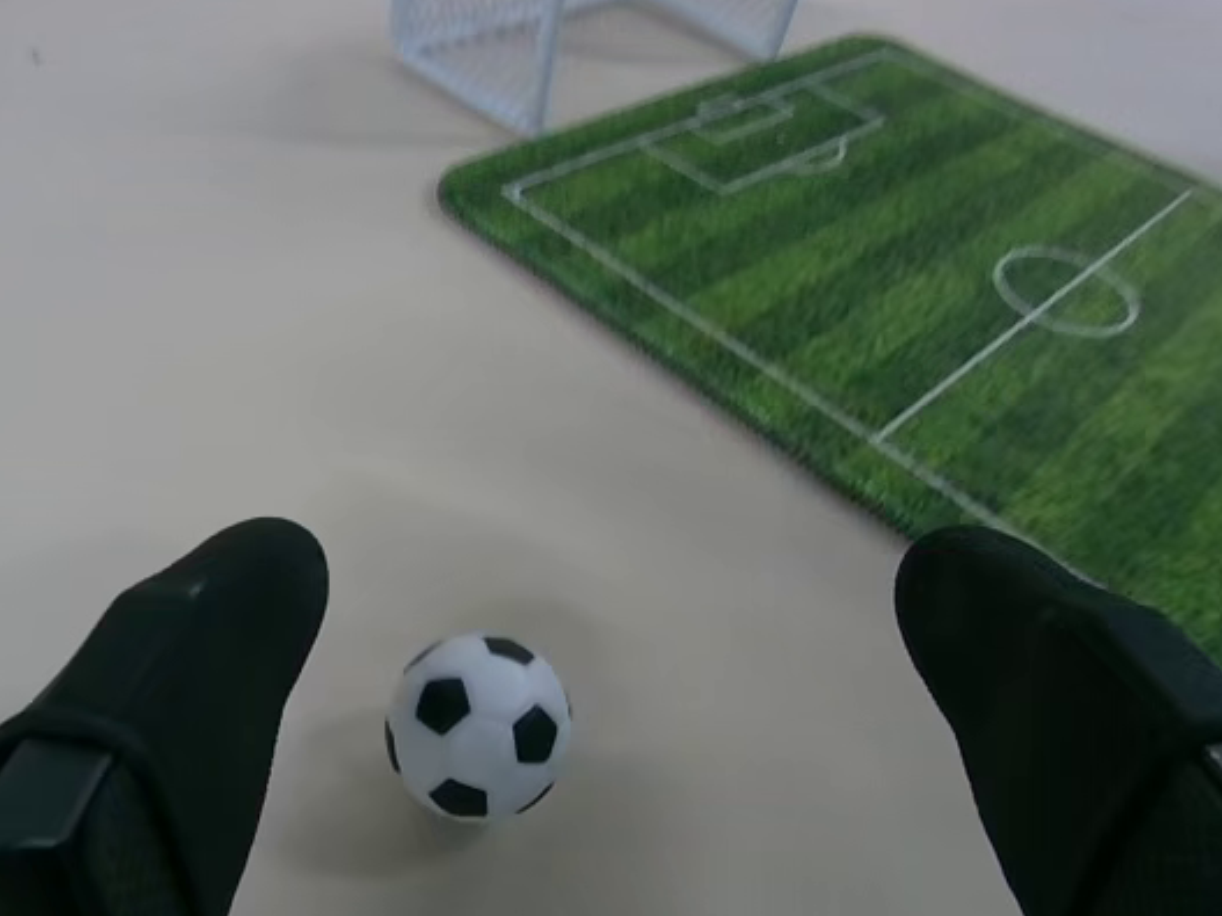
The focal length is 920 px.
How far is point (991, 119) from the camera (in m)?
0.28
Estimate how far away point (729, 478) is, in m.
0.16
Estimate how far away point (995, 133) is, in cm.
27.0
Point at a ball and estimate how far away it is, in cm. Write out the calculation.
Location: (478, 724)
Opposite edges: (452, 820), (502, 636)
Size in pixels = √((502 - 452)² + (820 - 636)²) = 191 px
Physical size ≈ 2.2 cm
Distance = focal length × physical size / size in pixels = 920 × 2.2 / 191 = 10.6 cm
